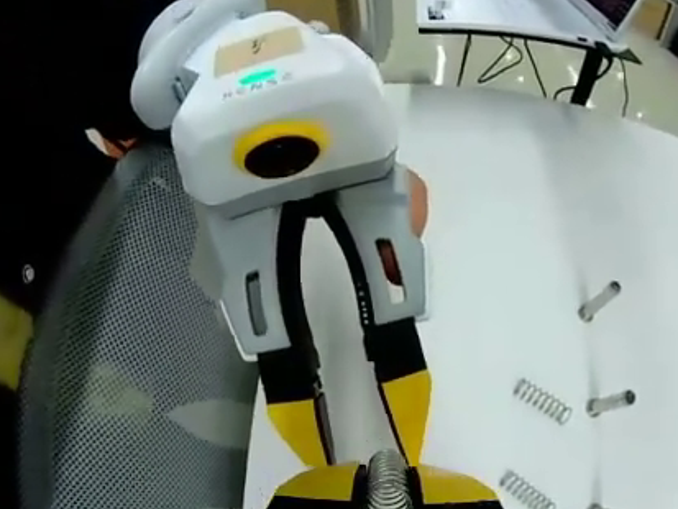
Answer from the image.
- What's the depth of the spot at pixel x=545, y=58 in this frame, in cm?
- Somewhere near 177.4 cm.
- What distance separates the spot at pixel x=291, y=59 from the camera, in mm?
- The camera is 81 mm from the spot at pixel x=291, y=59.
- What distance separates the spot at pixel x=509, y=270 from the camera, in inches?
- 11.5 in from the camera.
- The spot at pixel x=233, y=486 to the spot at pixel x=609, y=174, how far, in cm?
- My estimate is 56.0 cm.
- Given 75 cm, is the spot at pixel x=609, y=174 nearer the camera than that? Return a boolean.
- True
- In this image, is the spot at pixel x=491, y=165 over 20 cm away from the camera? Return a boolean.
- True
